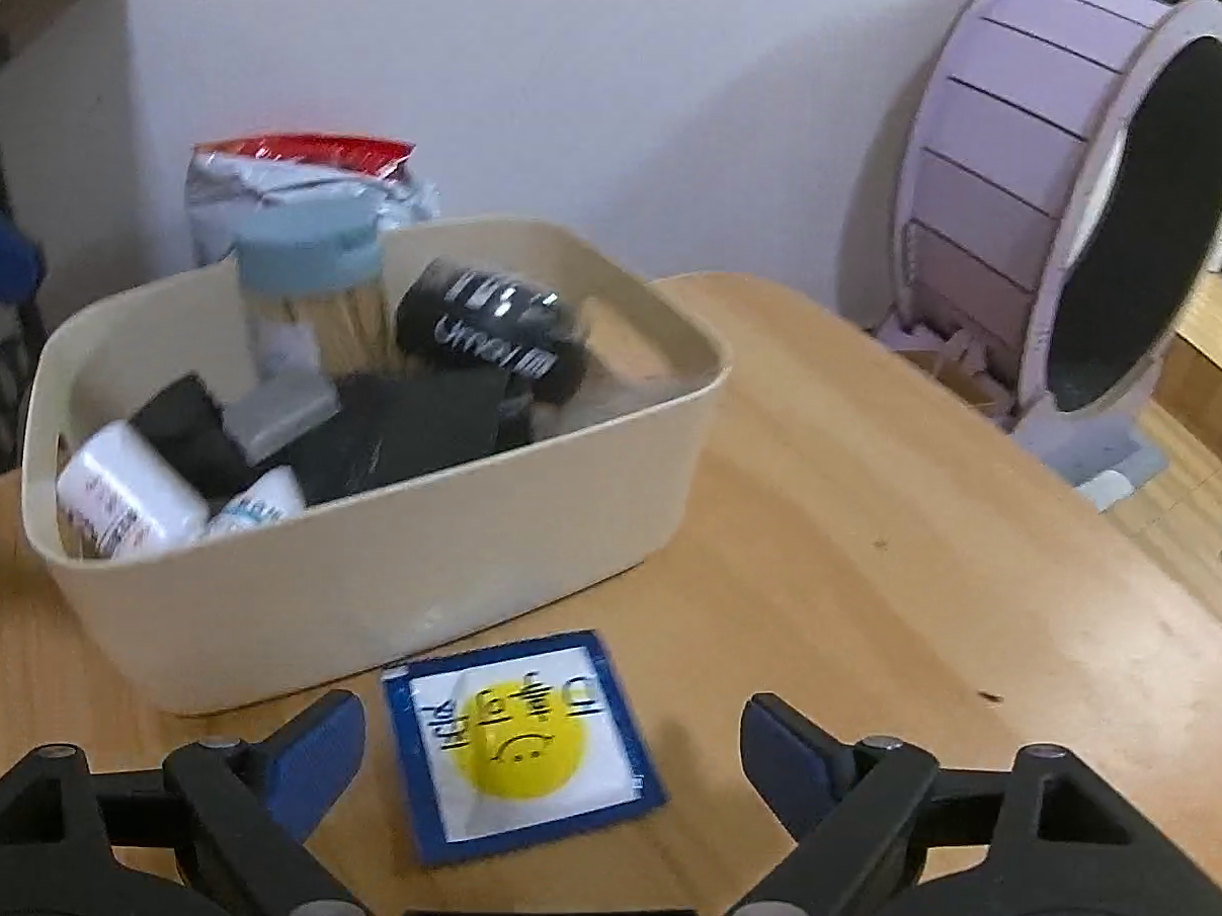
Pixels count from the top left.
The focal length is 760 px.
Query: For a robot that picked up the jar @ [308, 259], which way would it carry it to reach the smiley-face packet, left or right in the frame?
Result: right
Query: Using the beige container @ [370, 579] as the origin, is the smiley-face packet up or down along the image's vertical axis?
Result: down
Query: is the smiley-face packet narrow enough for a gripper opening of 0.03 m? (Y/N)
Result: N
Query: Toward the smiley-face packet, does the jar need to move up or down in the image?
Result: down
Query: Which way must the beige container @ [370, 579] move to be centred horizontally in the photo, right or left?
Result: right
